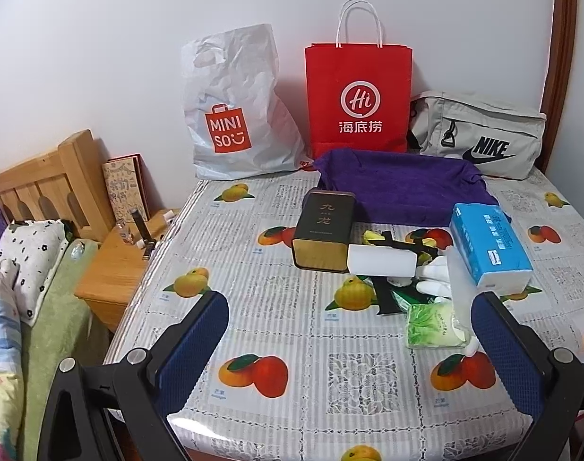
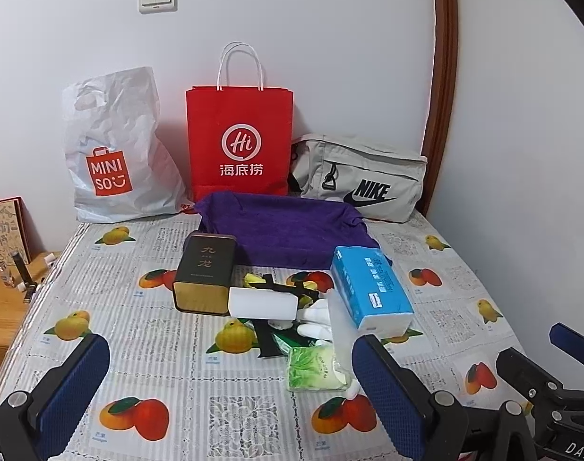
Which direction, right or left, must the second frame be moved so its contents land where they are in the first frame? Right.
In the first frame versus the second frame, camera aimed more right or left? Left.
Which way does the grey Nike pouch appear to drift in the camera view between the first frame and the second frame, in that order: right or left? Left.
